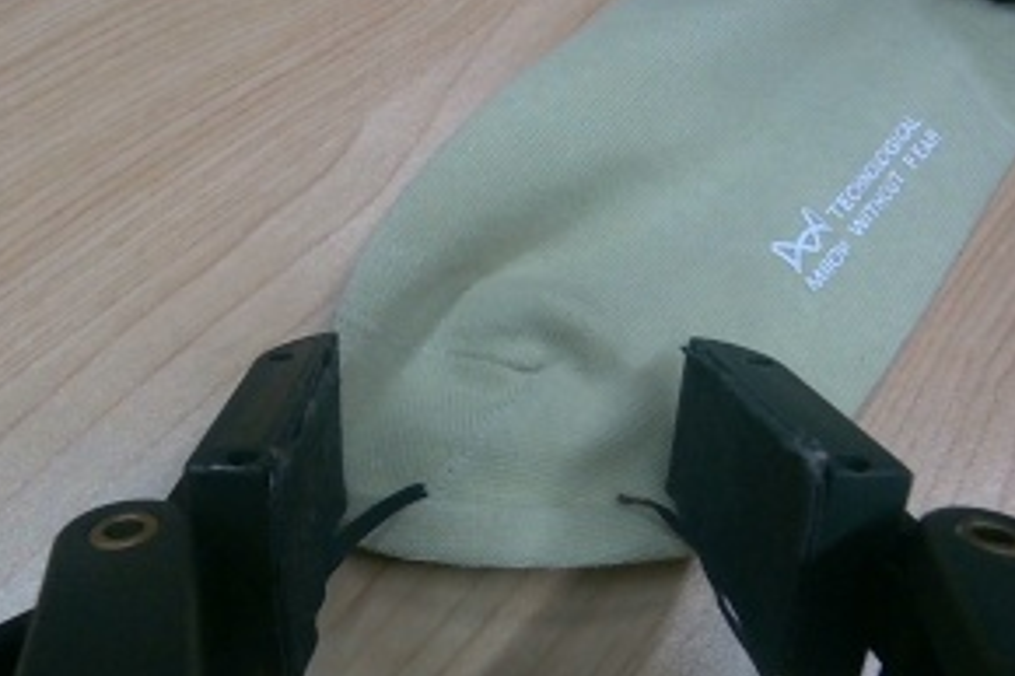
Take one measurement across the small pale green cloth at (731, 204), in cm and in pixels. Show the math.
Actual size ≈ 7.8 cm
Opposite edges: (588, 30), (875, 379)
Size in pixels = sqrt((875 - 588)^2 + (379 - 30)^2) = 452 px
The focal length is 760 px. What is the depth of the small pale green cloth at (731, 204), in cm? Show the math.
Depth = focal length * actual size / size in pixels = 760 * 7.8 / 452 = 13.1 cm
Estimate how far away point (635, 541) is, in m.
0.101
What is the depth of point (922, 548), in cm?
6.5
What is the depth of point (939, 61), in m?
0.142
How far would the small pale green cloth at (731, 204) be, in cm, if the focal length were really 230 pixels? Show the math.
Depth = focal length * actual size / size in pixels = 230 * 7.8 / 452 = 4.0 cm
